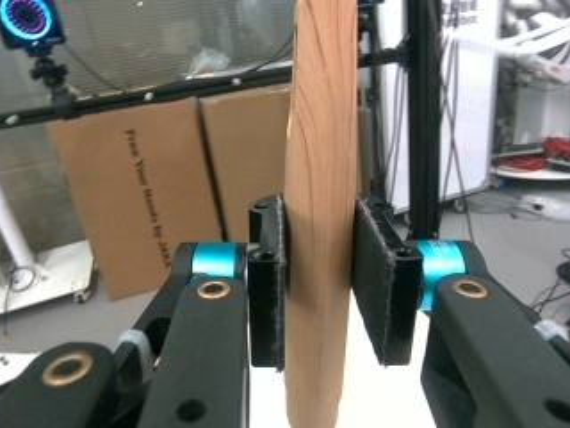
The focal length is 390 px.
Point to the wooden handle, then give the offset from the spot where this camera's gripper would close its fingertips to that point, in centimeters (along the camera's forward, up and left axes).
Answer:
(321, 205), offset (-1.5, 0.8, -0.2)

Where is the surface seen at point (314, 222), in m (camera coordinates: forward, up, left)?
(0.099, -0.002, -0.007)

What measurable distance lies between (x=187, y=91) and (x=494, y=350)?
3.688 feet

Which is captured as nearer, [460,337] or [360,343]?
[460,337]

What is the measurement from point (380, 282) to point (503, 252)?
2.135 metres

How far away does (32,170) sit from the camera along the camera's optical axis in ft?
7.279

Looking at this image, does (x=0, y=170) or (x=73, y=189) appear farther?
(x=0, y=170)

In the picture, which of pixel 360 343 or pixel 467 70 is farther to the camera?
pixel 467 70

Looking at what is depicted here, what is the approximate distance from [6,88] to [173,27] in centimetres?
97.6

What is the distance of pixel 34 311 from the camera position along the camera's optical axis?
194.2 centimetres

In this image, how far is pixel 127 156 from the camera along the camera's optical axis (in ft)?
5.655

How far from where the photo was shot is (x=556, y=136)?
255.7 centimetres

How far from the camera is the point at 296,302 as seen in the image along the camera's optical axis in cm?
10.6

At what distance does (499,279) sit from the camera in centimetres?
173.6

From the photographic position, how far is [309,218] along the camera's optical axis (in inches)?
3.90

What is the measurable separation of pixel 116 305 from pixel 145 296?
141mm

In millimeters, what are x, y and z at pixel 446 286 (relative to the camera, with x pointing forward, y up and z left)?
(71, -13, -29)

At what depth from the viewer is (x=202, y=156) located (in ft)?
6.011
